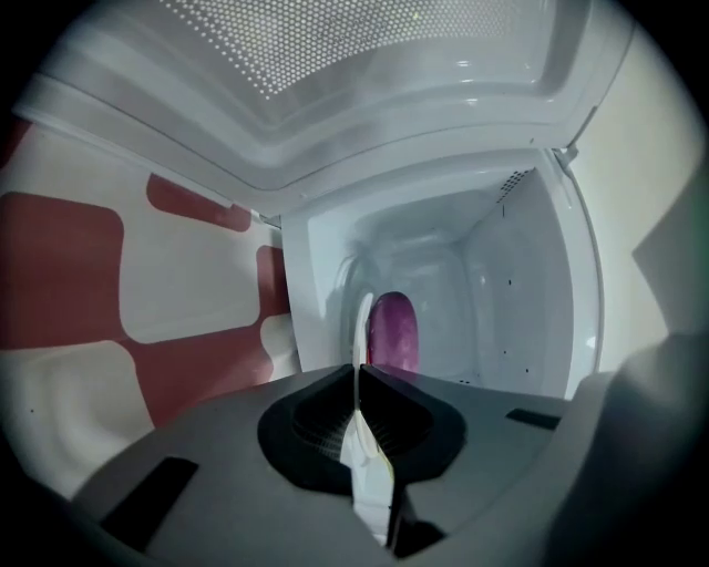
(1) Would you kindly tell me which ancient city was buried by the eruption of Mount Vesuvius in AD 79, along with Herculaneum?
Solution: The city was Pompeii.
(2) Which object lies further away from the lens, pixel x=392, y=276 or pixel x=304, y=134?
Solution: pixel x=392, y=276
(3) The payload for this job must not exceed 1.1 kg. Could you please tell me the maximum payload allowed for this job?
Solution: 1.1 kg
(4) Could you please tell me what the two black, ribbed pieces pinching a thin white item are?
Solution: They are the fingers of the gripper.
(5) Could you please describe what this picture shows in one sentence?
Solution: A gripper holding a thin white item reaches toward an open white compartment that looks like a microwave, with a rounded purple object inside and a red and white patterned surface to the left.
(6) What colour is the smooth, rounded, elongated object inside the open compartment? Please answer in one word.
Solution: Purple
